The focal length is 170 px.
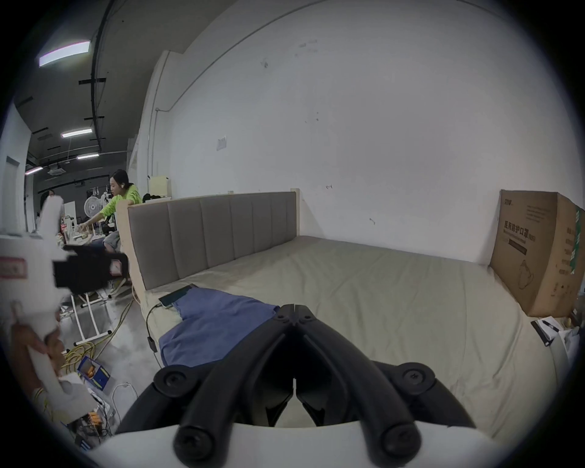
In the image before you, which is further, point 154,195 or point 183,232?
point 154,195

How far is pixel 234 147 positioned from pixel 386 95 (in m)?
1.57

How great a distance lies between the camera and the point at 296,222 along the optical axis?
1.38 m

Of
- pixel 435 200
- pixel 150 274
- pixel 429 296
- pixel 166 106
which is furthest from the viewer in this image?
pixel 166 106

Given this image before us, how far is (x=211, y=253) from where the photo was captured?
0.79 m

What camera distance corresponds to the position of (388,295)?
1.760ft

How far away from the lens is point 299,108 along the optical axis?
119.4cm

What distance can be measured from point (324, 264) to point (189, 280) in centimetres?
62.8

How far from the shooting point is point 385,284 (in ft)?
1.99

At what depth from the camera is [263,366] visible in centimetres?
5.6

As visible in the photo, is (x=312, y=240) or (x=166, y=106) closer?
(x=312, y=240)

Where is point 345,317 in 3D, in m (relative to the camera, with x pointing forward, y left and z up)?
(0.451, -0.156, -0.240)

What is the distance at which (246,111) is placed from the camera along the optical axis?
1.51 metres

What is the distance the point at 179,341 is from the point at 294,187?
1.29 metres

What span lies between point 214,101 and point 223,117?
47.7 centimetres

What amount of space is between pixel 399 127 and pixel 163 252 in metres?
1.46

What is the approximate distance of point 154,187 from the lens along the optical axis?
2.81m

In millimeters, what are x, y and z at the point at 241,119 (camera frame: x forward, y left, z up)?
(1575, 556, 1252)

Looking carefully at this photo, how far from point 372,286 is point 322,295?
0.677 feet

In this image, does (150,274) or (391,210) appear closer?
(150,274)

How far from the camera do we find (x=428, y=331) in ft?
1.08

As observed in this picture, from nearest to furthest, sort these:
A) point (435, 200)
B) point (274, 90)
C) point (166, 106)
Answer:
point (435, 200) → point (274, 90) → point (166, 106)

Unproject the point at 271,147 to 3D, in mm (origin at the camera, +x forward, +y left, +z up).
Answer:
(1434, 184, 779)
